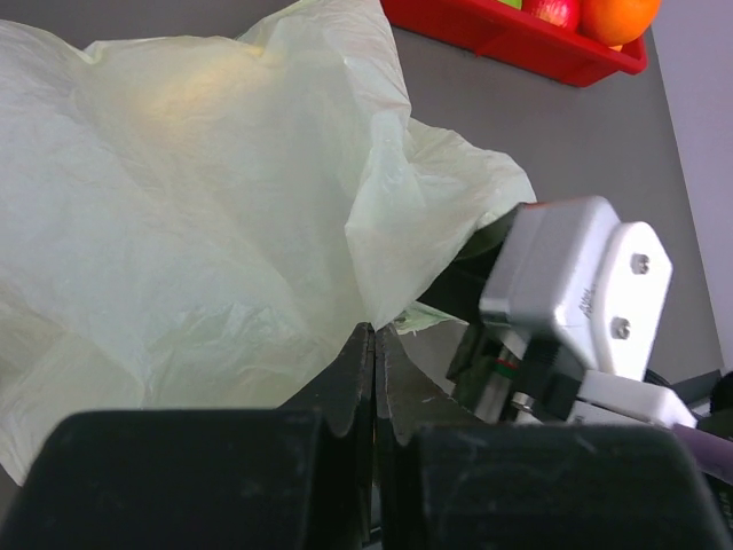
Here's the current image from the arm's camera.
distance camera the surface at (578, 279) 4.2 inches.
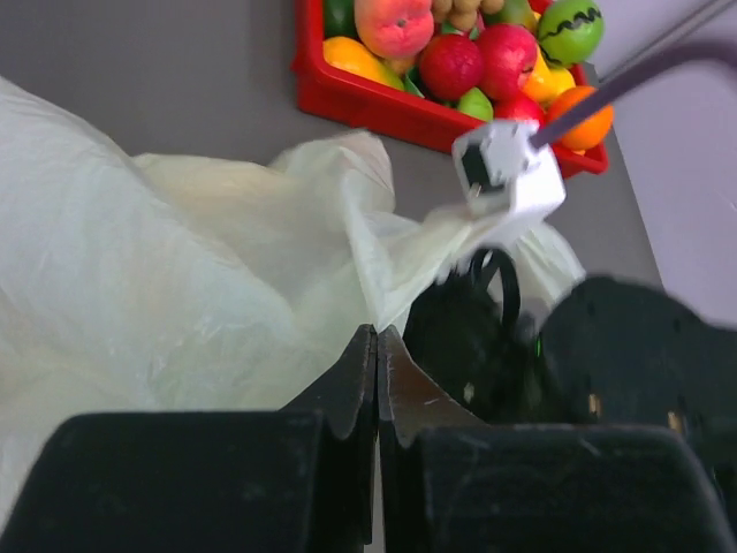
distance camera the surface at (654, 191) 31.5 inches.
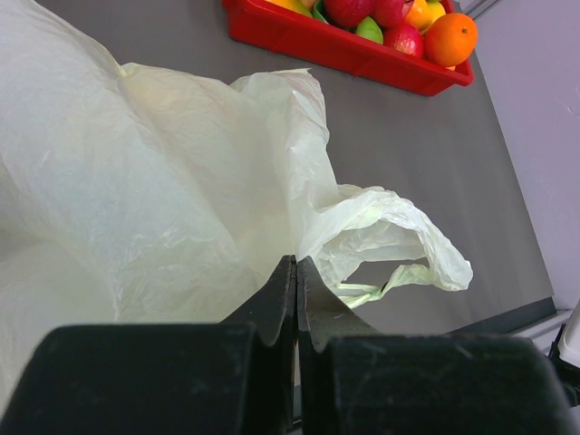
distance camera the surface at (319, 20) 18.9 inches.
